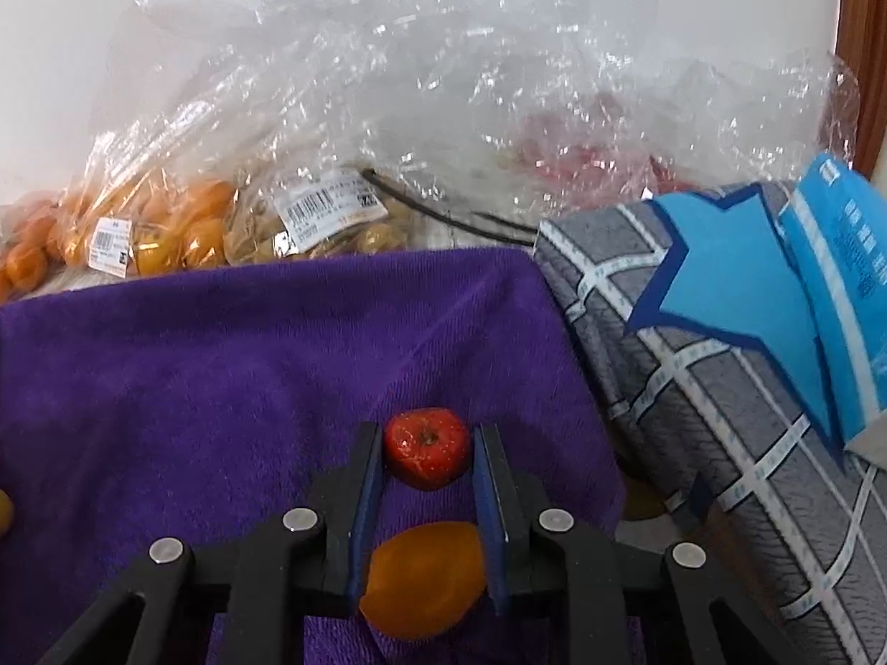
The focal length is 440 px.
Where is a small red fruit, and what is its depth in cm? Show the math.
Position in the image: (429, 445)
Opposite edges: (427, 408), (427, 490)
Size in the image = 490 - 408 = 82 px
Real size ~ 2.2 cm
Depth = focal length * real size / size in the image = 440 * 2.2 / 82 = 11.8 cm
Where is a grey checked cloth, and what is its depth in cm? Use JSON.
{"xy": [740, 412], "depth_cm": 10.8}
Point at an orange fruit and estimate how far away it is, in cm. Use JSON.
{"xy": [425, 579], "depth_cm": 10.0}
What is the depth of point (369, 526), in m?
0.085
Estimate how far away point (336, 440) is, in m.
0.154
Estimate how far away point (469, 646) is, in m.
0.102
